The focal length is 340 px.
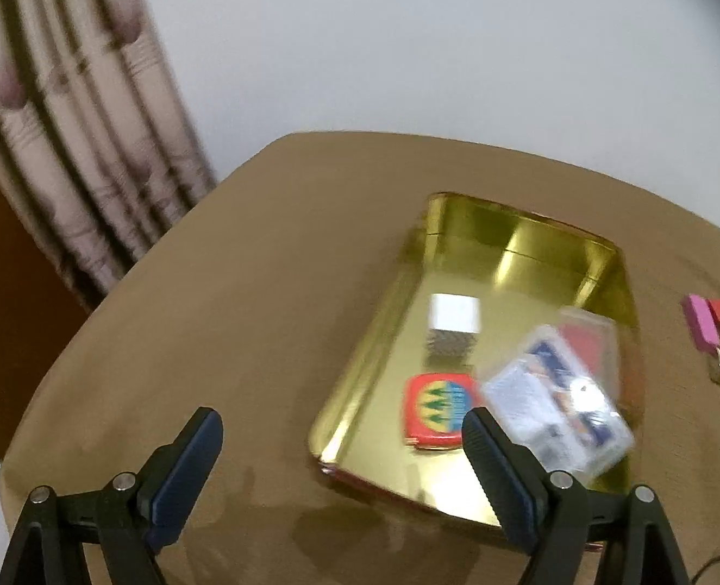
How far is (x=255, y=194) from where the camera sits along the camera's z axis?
41.2cm

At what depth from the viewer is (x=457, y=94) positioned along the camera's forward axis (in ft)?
1.398

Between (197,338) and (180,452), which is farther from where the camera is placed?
(197,338)

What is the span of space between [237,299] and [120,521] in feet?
0.814

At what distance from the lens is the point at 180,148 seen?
639 mm

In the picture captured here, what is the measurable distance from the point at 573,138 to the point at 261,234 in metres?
0.462

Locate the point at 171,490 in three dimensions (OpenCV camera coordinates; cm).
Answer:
(-4.6, 4.7, 6.1)

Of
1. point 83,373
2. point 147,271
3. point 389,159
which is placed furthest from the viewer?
point 389,159

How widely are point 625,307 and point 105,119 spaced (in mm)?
860

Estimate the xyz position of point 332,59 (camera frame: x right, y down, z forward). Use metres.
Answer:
(-0.039, -0.385, 0.451)

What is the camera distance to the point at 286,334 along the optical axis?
24.8 cm

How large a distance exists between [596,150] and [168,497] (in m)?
0.585

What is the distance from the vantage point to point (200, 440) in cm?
8.1

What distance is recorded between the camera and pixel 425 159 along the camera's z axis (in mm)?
431

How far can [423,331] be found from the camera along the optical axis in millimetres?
236

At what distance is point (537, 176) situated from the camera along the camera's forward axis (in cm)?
38.8

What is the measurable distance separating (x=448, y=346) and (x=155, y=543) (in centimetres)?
19.2

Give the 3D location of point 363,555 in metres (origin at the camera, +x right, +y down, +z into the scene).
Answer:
(0.004, 0.139, 0.138)

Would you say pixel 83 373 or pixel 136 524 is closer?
pixel 136 524

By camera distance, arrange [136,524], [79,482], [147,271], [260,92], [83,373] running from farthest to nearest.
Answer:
[260,92] > [147,271] > [83,373] > [79,482] > [136,524]

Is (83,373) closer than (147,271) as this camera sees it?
Yes

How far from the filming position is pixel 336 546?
142 mm

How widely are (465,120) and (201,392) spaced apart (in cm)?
50.0
